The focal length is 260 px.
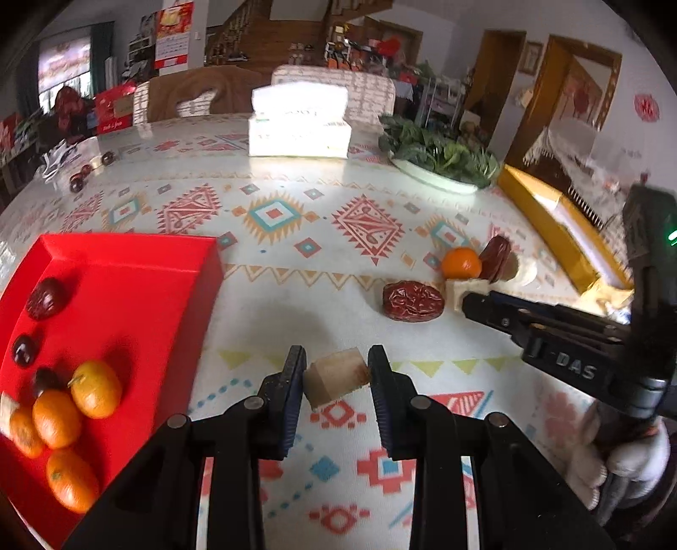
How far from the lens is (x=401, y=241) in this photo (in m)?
0.240

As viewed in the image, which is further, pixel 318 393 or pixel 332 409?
pixel 332 409

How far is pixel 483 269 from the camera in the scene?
8.16 inches

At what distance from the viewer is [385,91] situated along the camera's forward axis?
0.684 meters

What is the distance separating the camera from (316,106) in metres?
0.306

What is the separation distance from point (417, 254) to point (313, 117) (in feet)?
0.780

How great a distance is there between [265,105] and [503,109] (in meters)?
3.248

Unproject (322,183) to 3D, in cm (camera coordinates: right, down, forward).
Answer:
(-1.8, -11.9, 29.0)

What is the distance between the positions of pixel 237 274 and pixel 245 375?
79 mm

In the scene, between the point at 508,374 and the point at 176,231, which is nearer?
the point at 508,374

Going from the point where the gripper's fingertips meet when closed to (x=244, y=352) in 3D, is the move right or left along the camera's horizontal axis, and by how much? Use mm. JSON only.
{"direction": "left", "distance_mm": 56}

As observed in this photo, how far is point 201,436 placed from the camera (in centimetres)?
6.1

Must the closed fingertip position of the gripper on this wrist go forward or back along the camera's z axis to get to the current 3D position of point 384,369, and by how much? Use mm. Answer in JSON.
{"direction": "back", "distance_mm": 36}

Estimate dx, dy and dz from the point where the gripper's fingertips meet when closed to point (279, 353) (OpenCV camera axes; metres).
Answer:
(-0.035, 0.007, 0.020)

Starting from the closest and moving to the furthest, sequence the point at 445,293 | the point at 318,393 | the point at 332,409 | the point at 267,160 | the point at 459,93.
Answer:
the point at 318,393, the point at 332,409, the point at 445,293, the point at 267,160, the point at 459,93

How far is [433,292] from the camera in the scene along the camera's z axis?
168 millimetres

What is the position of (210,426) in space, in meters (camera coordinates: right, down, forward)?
(-0.040, 0.044, 0.066)

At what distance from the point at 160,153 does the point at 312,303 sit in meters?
0.386

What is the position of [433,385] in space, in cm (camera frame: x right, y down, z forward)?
(6.1, 6.4, 15.0)

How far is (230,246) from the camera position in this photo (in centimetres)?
20.2

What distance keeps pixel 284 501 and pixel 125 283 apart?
0.188 m

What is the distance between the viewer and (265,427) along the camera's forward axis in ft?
0.220

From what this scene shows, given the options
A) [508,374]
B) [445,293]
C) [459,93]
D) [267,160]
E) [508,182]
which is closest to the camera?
[508,374]

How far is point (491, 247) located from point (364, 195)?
15.3 centimetres

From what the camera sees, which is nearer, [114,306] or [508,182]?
[114,306]

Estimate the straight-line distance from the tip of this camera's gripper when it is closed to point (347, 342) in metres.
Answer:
0.034

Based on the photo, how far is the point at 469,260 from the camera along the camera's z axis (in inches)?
7.48
